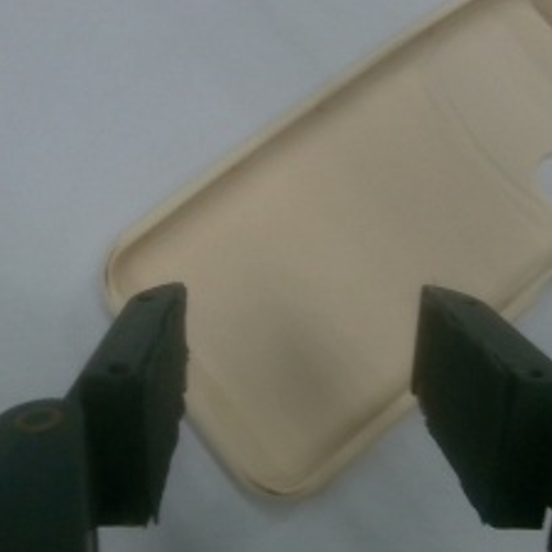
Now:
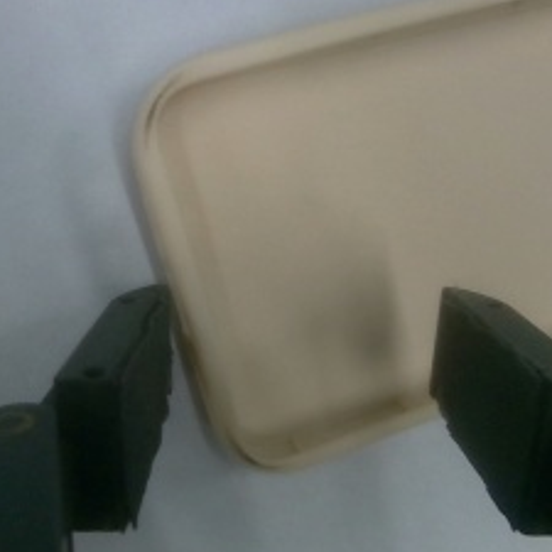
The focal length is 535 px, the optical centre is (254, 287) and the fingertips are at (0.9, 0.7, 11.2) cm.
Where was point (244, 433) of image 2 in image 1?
[254, 468]
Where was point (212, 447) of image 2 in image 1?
[230, 483]
